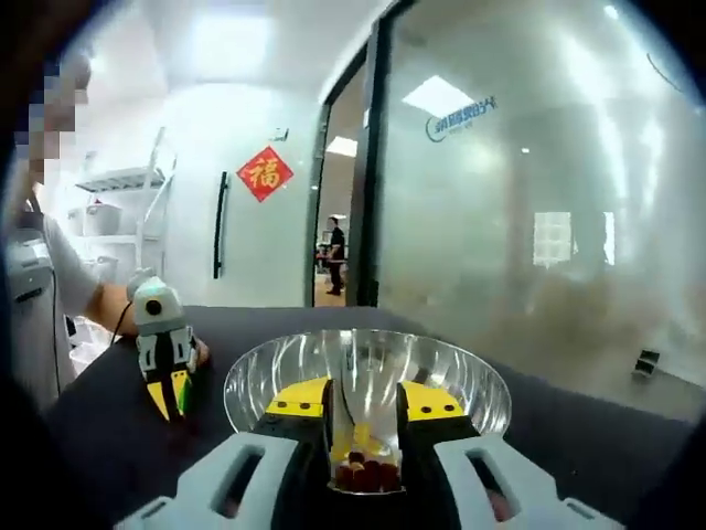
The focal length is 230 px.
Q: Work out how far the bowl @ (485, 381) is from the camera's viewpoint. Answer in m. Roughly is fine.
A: Approx. 0.15 m
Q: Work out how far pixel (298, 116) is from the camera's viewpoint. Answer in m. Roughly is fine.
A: Approx. 1.62 m
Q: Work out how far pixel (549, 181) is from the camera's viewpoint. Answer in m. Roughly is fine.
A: Approx. 0.29 m
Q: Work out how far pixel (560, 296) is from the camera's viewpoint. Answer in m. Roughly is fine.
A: Approx. 0.29 m
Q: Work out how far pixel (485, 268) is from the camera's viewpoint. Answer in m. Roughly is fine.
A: Approx. 0.43 m
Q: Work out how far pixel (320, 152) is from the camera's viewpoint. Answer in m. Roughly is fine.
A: Approx. 1.69 m
